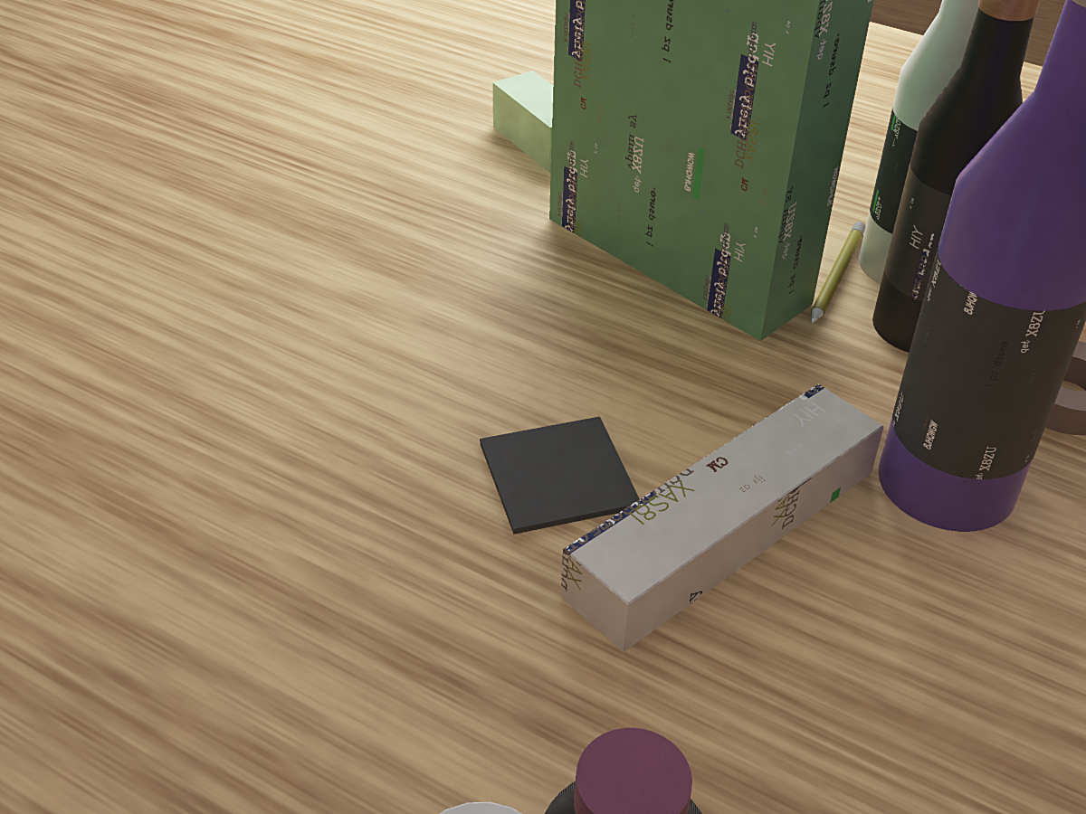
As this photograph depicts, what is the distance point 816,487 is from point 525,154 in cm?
40.0

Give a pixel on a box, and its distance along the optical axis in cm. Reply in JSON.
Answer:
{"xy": [717, 515], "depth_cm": 65.5}

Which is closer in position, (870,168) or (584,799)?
(584,799)

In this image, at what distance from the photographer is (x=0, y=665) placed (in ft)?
2.049

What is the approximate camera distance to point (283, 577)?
66.8 centimetres

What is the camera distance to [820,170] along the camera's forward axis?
2.496 ft

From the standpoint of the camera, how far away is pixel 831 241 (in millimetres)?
901

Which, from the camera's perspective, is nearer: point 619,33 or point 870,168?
point 619,33

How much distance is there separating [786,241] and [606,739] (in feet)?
1.591

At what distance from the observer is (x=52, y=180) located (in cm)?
93.7

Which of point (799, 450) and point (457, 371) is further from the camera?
point (457, 371)

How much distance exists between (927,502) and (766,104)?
0.234 meters

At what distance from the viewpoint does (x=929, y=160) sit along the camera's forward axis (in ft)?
2.409

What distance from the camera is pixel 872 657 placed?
639 millimetres

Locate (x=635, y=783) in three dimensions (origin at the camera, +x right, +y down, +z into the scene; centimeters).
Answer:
(2.4, 9.7, 33.6)

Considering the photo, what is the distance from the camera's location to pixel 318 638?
64.0cm

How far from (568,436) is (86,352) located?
0.989 feet

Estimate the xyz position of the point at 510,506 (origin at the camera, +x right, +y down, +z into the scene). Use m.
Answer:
(-0.017, 0.053, 0.703)
